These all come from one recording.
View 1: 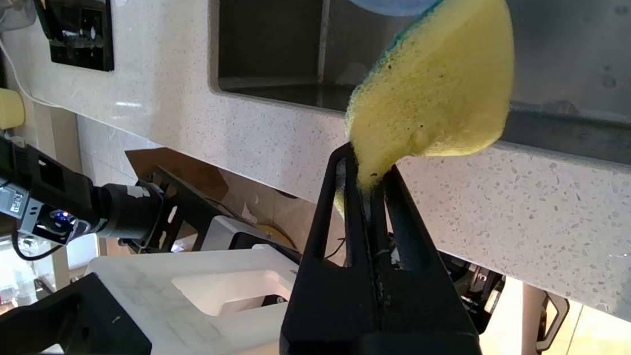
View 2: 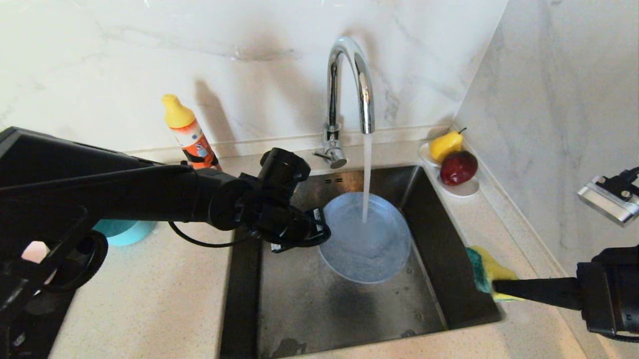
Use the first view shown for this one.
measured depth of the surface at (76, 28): 73.4 cm
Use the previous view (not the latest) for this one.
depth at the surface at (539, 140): 29.2 cm
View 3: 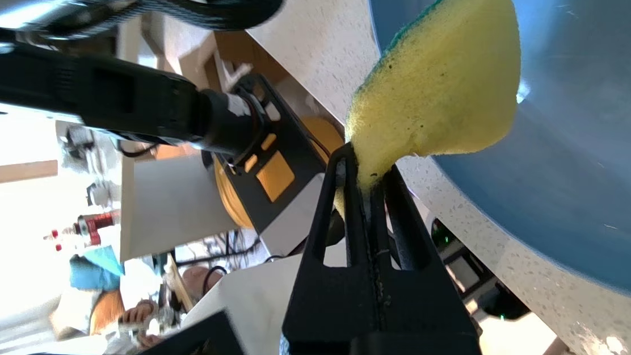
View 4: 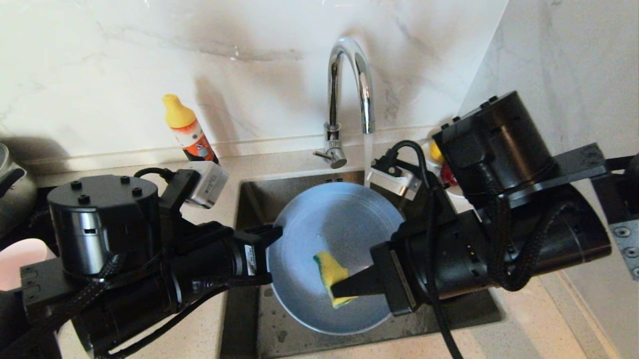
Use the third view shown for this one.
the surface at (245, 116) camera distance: 51.5 cm
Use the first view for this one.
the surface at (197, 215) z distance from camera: 57.9 cm
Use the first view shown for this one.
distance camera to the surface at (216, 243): 53.2 cm
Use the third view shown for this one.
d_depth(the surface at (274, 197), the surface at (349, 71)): 13.6 cm
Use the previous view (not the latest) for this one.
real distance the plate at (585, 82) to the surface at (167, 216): 162.2 cm
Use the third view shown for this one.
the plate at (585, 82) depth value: 24.0 cm
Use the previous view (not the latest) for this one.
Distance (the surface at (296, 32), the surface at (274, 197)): 22.3 cm
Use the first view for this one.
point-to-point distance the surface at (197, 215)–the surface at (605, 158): 51.6 cm
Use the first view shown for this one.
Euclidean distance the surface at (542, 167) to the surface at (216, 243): 42.4 cm
